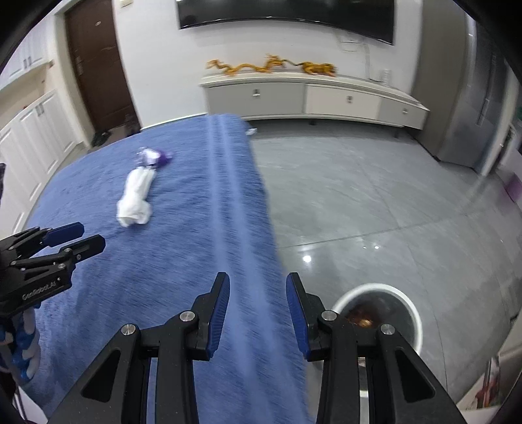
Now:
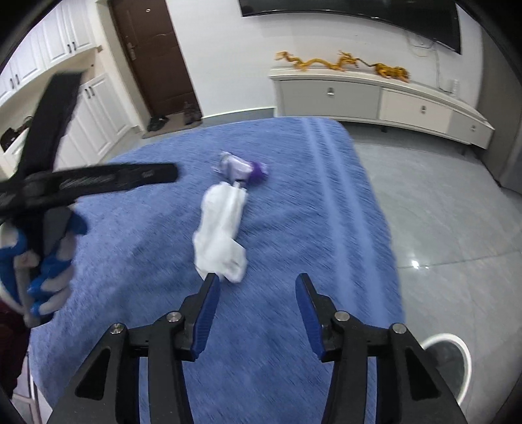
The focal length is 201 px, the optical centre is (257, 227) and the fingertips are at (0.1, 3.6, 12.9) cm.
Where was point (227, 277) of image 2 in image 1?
[136, 221]
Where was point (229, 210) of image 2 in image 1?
[140, 182]
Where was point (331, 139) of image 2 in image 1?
[225, 128]
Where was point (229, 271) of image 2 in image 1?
[137, 218]
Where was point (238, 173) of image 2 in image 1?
[150, 160]
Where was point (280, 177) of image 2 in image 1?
[180, 160]
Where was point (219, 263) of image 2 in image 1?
[130, 211]
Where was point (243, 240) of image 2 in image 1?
[150, 201]
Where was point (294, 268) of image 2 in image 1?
[180, 211]
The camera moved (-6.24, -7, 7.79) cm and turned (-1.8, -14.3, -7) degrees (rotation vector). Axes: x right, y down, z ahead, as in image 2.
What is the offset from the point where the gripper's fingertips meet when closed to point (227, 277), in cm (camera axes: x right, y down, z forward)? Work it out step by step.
Match in image 1: (136, 221)
Lens distortion: noticeable, but triangulation still works here
Corrected for the turn = (136, 221) rotated by (1.8, 14.3, 7) degrees = (198, 205)
Parallax in y = 205 − 277 = -72 px
Pixels from centre = 205 − 227 = -22 px
Depth = (focal length × move down − pixels from centre × move ahead) ÷ parallax = (201 × (-7) − (-22) × 7.79) ÷ (-72) = (-1407 − (-171.38)) ÷ (-72) = -1235.62 ÷ (-72) = 17.2 cm
Right of the camera ≈ -2.6 cm
Down from the camera ≈ 4.5 cm
Offset = (right, down, depth) − fingertips = (-2.6, 4.5, 17.2) − (0.1, 3.6, 12.9) = (-2.7, 0.9, 4.3) cm
Between the fingers? no
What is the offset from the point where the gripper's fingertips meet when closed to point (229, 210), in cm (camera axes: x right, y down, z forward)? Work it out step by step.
Match in image 1: (140, 182)
Lens distortion: too large to triangulate
Estimated depth ≈ 19.5 cm
Right of the camera = (x − centre x) × depth ÷ focal length = (229 − 257) × 19.5 ÷ 201 = -2.7 cm
Down from the camera = (y − centre y) × depth ÷ focal length = (210 − 227) × 19.5 ÷ 201 = -1.6 cm
Offset = (right, down, depth) − fingertips = (-2.7, -1.6, 19.5) − (0.1, 3.6, 12.9) = (-2.8, -5.2, 6.6) cm
Between the fingers? no
